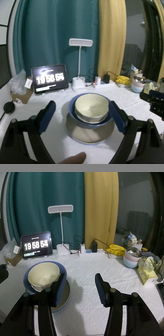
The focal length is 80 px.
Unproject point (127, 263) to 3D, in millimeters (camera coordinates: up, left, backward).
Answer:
(-55, -267, -404)

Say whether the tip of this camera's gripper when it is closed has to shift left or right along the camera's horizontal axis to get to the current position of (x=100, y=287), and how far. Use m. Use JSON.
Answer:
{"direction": "right", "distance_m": 0.024}

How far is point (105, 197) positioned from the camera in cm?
37.0

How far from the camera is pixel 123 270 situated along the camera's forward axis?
0.404 meters

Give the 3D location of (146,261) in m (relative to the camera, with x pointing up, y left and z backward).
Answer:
(-0.040, -0.337, -0.299)

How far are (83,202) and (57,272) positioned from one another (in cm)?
47.6

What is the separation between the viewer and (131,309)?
0.159 ft

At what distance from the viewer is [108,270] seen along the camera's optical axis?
41.8cm

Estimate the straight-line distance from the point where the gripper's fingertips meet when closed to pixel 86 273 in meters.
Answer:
0.280

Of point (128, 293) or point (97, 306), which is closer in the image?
point (97, 306)

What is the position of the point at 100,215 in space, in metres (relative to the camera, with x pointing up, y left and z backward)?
(0.245, -0.119, -0.448)

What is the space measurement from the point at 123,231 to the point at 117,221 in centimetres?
15.1

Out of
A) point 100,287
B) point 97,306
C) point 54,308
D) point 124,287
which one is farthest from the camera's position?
point 124,287

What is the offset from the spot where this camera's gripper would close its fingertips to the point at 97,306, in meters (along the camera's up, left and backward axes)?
(-0.159, -0.062, -0.107)

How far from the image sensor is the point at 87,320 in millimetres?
189

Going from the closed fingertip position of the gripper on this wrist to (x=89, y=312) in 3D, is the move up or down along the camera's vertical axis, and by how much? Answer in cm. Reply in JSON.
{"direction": "down", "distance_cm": 16.9}

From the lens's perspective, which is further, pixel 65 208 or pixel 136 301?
pixel 65 208

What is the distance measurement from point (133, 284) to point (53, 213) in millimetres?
651

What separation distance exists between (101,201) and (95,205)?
0.048m

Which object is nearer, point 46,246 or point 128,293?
point 128,293

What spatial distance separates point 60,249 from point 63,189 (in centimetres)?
42.9

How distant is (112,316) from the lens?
4.3cm

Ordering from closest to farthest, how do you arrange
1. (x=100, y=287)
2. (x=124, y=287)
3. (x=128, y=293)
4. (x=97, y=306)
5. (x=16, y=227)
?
(x=100, y=287), (x=97, y=306), (x=128, y=293), (x=124, y=287), (x=16, y=227)

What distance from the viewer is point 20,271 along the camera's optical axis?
370mm

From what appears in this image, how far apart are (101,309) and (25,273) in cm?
31.4

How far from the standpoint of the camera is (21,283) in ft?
0.967

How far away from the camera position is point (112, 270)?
41.6cm
